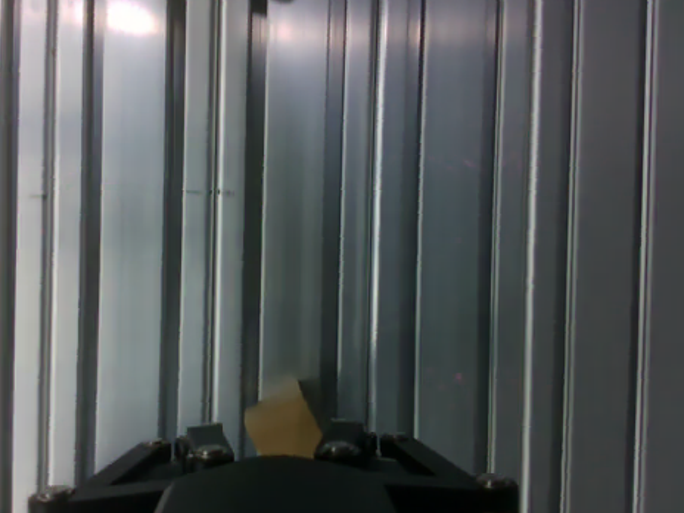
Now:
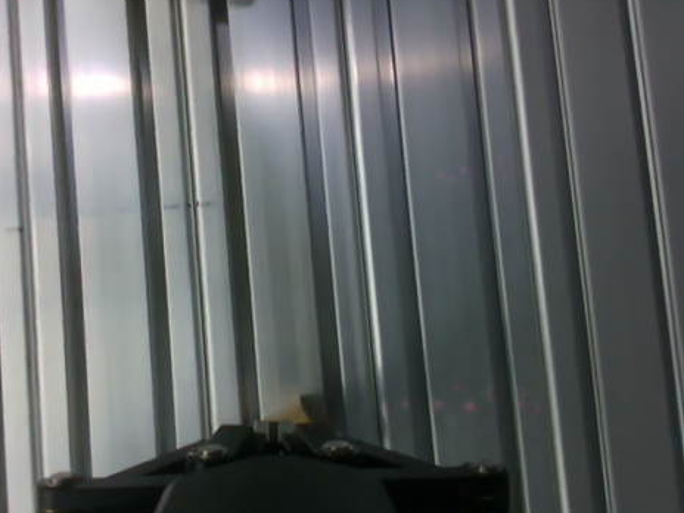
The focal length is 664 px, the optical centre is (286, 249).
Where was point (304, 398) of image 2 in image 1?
[302, 383]
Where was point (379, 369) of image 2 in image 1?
[374, 365]
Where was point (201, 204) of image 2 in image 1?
[222, 192]
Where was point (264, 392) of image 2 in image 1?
[264, 376]
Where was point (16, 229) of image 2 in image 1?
[40, 196]
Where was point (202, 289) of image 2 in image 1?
[216, 274]
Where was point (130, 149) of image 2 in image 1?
[158, 131]
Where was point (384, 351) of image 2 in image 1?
[380, 349]
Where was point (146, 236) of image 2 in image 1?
[166, 218]
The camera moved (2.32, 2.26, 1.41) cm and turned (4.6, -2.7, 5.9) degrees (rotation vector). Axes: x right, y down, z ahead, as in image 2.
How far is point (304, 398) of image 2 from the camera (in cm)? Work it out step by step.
Match in image 1: (302, 383)
Lens distortion: small
Corrected for the turn = (302, 383) rotated by (-4.6, 2.7, -5.9) degrees = (351, 436)
Disparity in x = 351 - 304 = 47 px
Pixels from centre = 351 - 286 = 65 px
Depth = (focal length * move right - pixels from centre * move ahead) / disparity = (664 * 2.32 - 65 * 1.41) / 47 = (1540.48 - 91.65) / 47 = 1448.83 / 47 = 30.8 cm
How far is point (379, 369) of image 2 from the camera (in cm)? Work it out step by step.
Match in image 1: (374, 365)
Lens distortion: small
Corrected for the turn = (374, 365) rotated by (-4.6, 2.7, -5.9) degrees = (422, 410)
Disparity in x = 422 - 379 = 43 px
Pixels from centre = 422 - 286 = 136 px
Depth = (focal length * move right - pixels from centre * move ahead) / disparity = (664 * 2.32 - 136 * 1.41) / 43 = (1540.48 - 191.76) / 43 = 1348.72 / 43 = 31.4 cm
